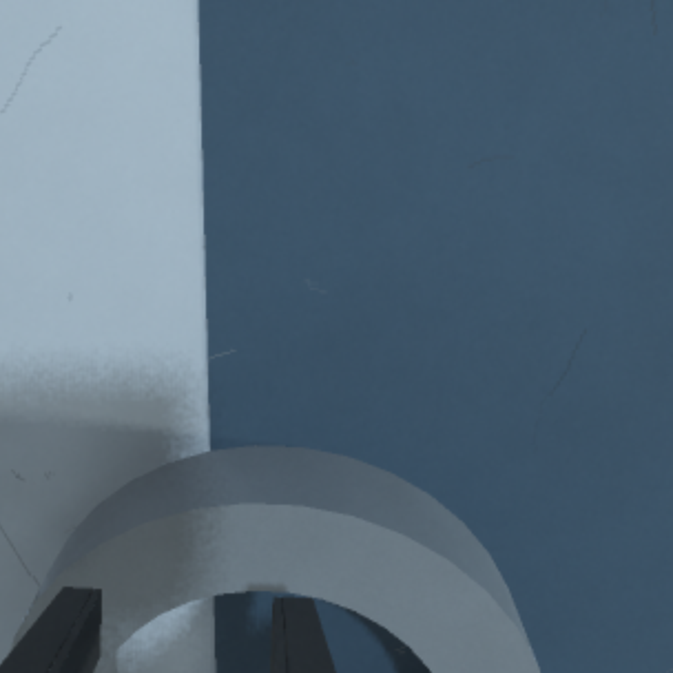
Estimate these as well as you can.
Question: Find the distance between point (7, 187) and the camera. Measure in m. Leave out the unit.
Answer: 0.148

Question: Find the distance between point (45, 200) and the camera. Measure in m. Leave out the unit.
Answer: 0.149

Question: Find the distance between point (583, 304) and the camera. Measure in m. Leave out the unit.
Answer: 0.159

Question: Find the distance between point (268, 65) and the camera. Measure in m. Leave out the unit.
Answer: 0.143

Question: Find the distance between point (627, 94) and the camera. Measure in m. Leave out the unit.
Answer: 0.147

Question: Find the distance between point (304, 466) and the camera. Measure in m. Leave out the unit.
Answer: 0.159

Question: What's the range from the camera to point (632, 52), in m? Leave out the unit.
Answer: 0.145

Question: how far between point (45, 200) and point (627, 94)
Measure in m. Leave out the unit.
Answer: 0.110

